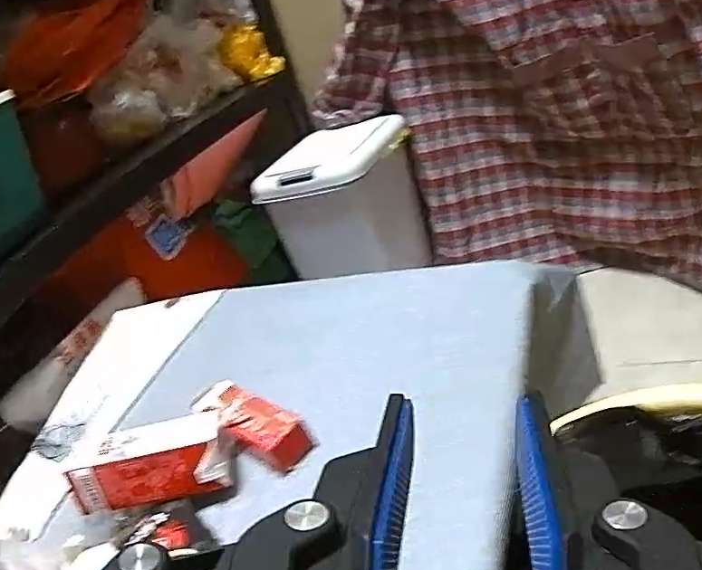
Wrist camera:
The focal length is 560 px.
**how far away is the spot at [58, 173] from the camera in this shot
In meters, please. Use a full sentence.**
The depth of the spot at [58, 173] is 0.68m.

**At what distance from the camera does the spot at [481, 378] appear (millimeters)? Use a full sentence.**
The spot at [481, 378] lies at roughly 374mm from the camera.

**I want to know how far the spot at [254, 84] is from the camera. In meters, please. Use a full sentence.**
From the viewpoint of this photo, the spot at [254, 84] is 0.93m away.

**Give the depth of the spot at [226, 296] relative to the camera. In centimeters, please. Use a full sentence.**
Relative to the camera, the spot at [226, 296] sits at a depth of 62cm.

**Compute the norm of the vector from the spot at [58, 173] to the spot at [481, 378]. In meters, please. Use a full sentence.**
The direct distance between the spot at [58, 173] and the spot at [481, 378] works out to 0.62m.

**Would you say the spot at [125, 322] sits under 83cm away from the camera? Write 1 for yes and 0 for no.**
1

